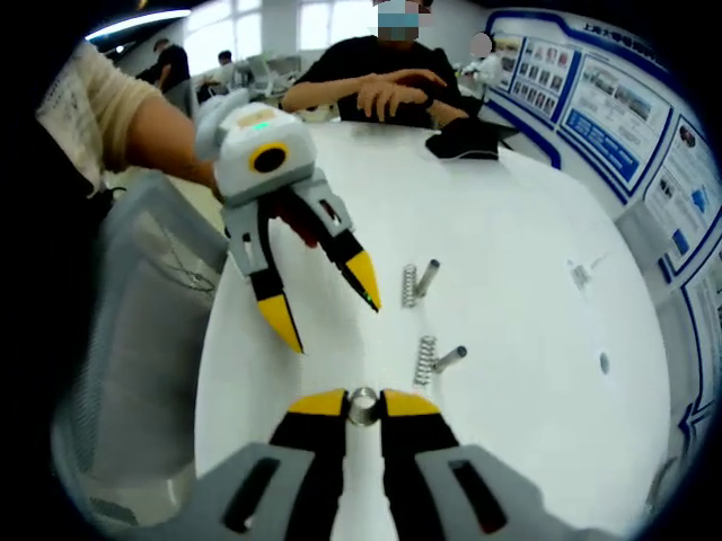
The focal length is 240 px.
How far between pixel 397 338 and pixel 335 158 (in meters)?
0.369

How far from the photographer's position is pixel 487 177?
1.501 ft

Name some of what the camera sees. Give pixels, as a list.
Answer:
- seated person (395, 69)

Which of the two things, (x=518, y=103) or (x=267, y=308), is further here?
(x=518, y=103)

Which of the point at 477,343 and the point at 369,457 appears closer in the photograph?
the point at 369,457

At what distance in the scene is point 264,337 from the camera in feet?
0.753

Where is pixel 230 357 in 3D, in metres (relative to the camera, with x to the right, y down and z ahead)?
(-0.142, 0.083, 0.213)

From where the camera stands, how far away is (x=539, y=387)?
214 millimetres

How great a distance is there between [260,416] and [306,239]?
7.07 inches

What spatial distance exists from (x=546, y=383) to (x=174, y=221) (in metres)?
0.503

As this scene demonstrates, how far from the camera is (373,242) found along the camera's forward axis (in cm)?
31.1

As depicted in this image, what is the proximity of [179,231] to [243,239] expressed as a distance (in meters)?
0.148

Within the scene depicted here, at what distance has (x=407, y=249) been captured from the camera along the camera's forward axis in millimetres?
311

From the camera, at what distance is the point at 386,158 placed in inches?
17.55

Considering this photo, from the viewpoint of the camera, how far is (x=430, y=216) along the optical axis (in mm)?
352

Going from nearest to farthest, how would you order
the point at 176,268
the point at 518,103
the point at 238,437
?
the point at 238,437 → the point at 176,268 → the point at 518,103

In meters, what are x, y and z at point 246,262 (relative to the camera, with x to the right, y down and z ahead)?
(-0.088, -0.012, 0.161)

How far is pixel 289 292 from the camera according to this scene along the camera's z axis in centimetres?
26.2
